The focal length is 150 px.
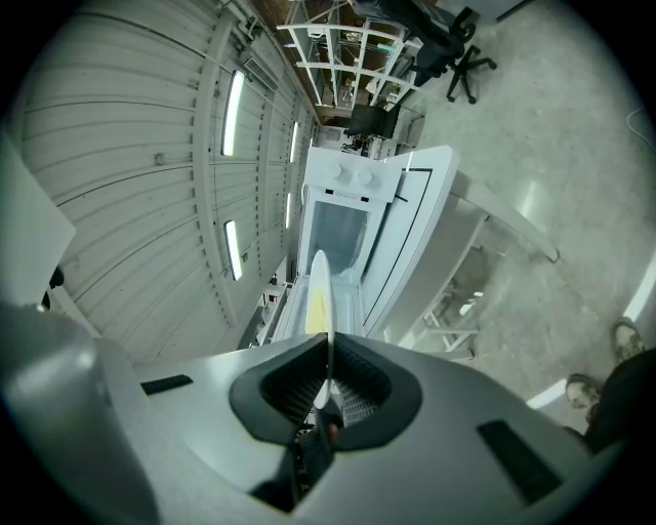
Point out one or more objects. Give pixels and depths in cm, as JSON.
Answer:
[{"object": "microwave", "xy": [343, 226], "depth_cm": 72.9}]

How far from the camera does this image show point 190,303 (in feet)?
6.43

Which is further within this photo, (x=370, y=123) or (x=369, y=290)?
(x=370, y=123)

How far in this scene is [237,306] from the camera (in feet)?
11.04

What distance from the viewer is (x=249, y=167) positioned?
9.322 feet

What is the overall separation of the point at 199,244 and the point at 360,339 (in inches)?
112.45

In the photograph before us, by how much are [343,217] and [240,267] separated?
9.352ft

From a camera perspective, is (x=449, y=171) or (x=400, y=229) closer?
(x=449, y=171)

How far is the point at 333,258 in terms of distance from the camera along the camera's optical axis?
2.427 feet

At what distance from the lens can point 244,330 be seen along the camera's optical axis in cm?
345.8

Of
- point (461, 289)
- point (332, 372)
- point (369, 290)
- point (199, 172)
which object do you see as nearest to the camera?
point (332, 372)

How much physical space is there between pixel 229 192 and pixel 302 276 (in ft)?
9.48

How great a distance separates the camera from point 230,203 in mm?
2567

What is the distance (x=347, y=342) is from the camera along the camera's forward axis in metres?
0.09

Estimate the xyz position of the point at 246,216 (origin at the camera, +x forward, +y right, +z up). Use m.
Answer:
(3.310, -1.928, 1.033)

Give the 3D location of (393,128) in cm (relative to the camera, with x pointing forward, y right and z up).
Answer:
(153.4, 80.6, 167.6)

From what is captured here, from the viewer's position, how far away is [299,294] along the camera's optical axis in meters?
0.51

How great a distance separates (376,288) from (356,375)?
38.4 centimetres
